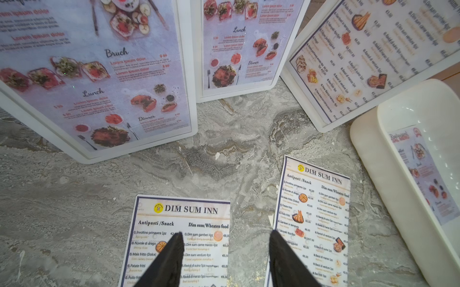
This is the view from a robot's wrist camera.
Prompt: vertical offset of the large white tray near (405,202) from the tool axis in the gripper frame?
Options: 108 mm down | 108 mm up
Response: 108 mm down

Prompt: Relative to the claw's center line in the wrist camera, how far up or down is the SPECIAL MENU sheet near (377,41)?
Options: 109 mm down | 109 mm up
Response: 109 mm up

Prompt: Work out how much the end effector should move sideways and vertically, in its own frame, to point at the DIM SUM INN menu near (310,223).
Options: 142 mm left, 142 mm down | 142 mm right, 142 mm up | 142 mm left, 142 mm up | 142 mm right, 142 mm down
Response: 142 mm right, 142 mm down

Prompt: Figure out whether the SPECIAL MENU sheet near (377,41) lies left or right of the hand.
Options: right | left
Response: right

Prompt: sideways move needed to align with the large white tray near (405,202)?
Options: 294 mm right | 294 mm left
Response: 294 mm right

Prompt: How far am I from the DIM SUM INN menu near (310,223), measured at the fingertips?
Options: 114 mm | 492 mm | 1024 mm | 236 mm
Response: 236 mm

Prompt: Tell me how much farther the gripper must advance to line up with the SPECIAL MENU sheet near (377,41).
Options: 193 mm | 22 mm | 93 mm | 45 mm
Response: 193 mm

